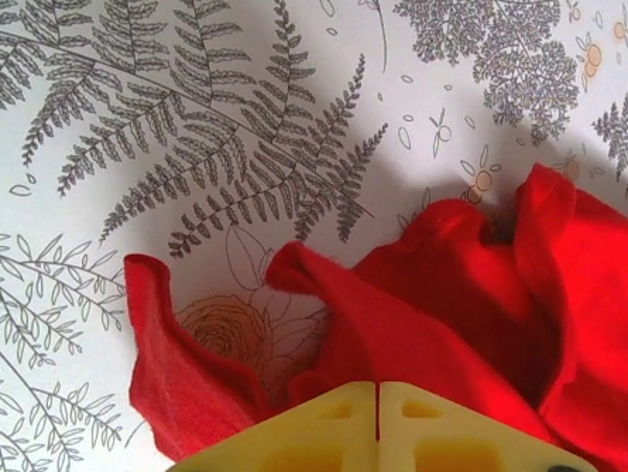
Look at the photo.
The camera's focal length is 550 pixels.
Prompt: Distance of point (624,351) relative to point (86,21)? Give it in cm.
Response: 25.0 cm

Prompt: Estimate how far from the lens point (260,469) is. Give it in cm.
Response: 7.0 cm

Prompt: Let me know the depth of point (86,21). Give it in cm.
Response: 16.4 cm

